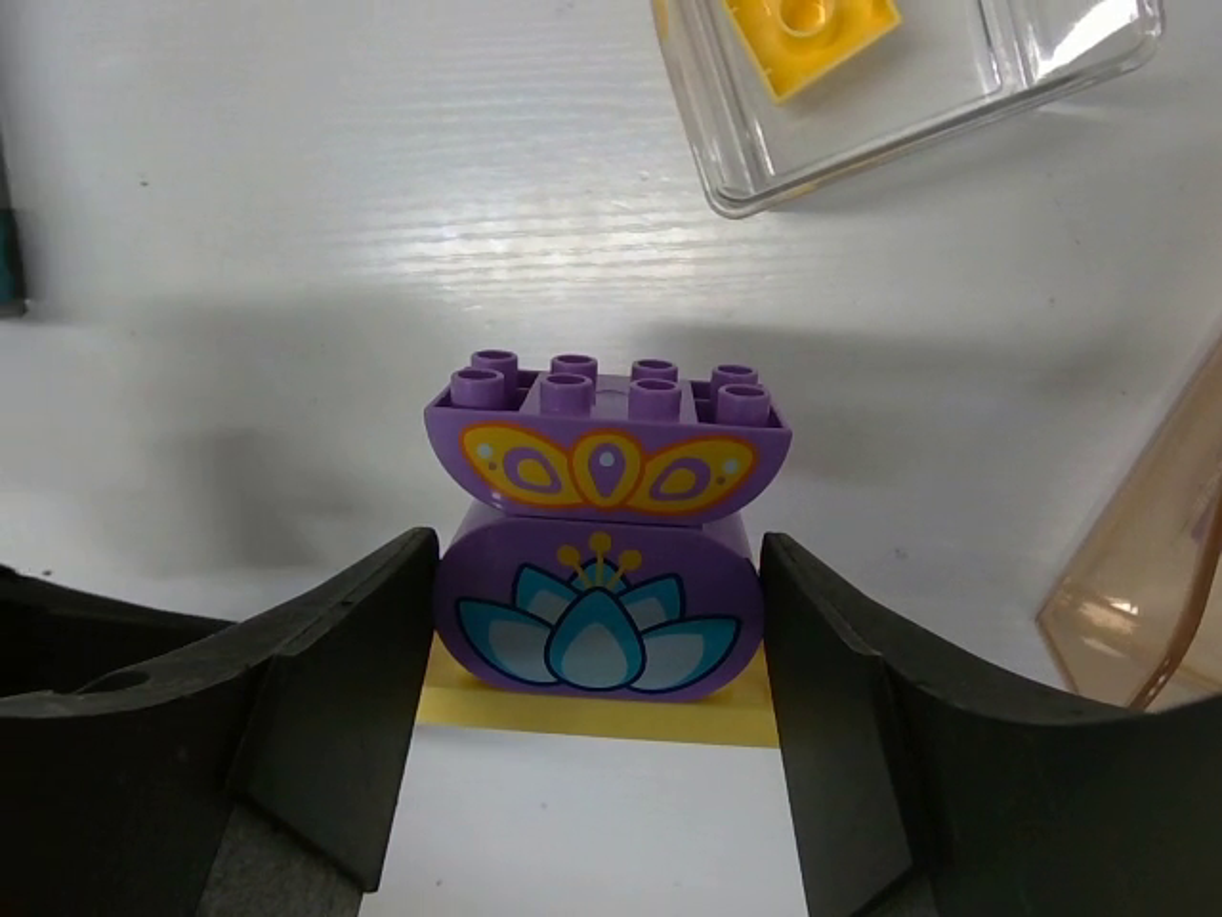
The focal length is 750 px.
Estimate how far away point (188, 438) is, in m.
0.273
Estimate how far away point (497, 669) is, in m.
0.144
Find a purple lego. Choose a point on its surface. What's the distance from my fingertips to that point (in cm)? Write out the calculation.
Where the fingertips would meet: at (598, 549), depth ≈ 14.9 cm
Purple lego: at (596, 574), depth ≈ 13.6 cm
Forward = object depth - fingertip depth = 13.6 - 14.9 = -1.3 cm
Right of the fingertips ≈ 0.0 cm
Down from the fingertips ≈ 0.3 cm
Total distance = sqrt(forward^2 + right^2 + down^2) = sqrt((-1.3)^2 + 0.0^2 + 0.3^2) = 1.3 cm
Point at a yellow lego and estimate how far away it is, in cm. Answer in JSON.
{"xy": [795, 39], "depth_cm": 17.0}
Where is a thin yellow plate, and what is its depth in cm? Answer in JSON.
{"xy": [732, 717], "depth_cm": 14.6}
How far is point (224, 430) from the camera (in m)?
0.268
